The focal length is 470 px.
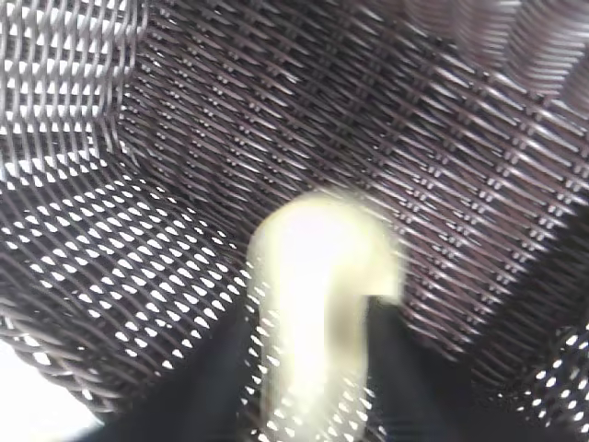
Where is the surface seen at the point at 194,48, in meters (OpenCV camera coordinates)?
(-0.046, -0.072, 0.210)

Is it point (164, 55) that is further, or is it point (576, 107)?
point (164, 55)

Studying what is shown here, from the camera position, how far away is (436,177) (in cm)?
19.1

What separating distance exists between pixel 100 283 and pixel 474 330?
0.15 meters

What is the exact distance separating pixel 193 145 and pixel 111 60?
0.05m

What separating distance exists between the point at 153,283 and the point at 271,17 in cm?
12.2

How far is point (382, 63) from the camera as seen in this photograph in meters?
0.19

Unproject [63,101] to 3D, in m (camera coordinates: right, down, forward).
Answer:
(-0.105, -0.049, 0.214)

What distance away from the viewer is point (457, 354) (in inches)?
7.91

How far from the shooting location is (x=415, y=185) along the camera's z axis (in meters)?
0.19

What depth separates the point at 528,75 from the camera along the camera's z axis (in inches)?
6.91

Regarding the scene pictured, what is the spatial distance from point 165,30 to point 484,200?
156mm

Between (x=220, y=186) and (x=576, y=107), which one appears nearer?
(x=576, y=107)

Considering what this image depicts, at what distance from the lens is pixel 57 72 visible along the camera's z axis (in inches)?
8.10

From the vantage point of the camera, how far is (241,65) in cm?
20.5

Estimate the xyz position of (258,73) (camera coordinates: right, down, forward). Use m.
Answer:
(-0.017, -0.059, 0.204)

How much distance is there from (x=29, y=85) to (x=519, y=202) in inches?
8.07

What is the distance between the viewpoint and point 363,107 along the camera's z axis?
0.636 ft

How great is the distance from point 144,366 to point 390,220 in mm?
112

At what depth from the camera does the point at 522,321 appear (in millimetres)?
191
